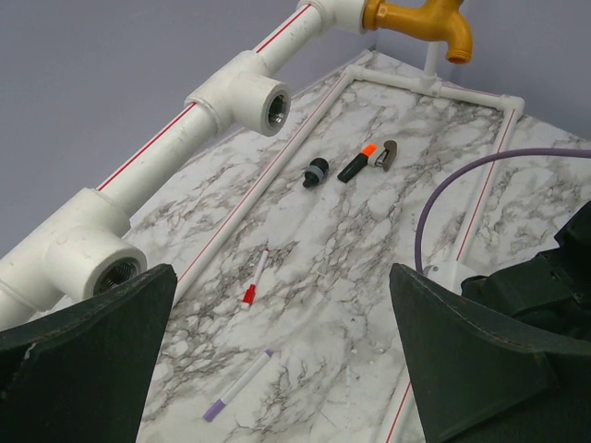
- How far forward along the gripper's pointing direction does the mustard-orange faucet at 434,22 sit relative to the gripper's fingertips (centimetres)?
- 23.4 cm.
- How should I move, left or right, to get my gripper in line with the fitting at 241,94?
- Left.
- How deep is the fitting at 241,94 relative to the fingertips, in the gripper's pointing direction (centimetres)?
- 14.2 cm.
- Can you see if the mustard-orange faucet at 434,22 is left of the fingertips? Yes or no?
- No.
